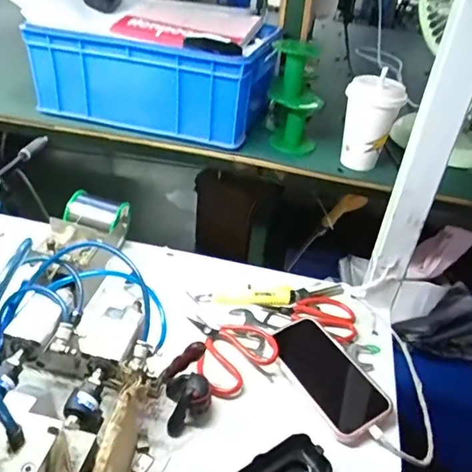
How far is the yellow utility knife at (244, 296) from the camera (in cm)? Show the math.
Opposite edges: (194, 296), (295, 296)
Actual size across the line of sight ~ 13.6 cm
Size in pixels = 295 - 194 = 101 px
Focal length ~ 480 px
Depth = focal length * actual size / size in pixels = 480 * 13.6 / 101 = 64.6 cm
